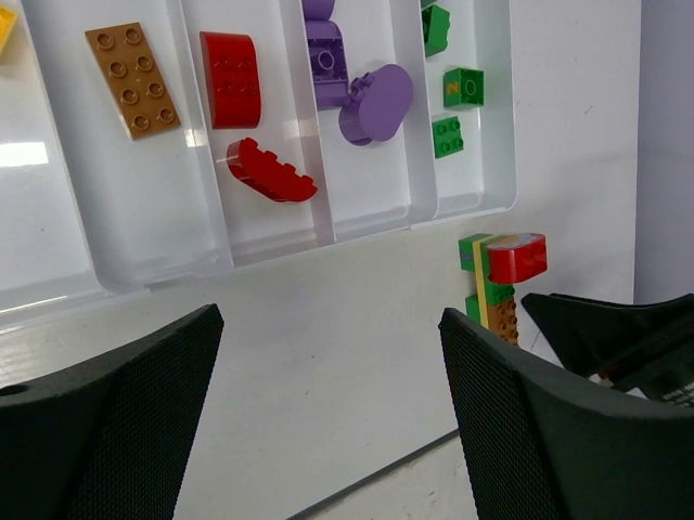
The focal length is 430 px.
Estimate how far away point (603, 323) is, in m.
0.319
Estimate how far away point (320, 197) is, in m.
0.324
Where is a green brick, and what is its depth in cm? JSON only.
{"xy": [463, 83], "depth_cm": 38.3}
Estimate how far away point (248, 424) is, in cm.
34.2
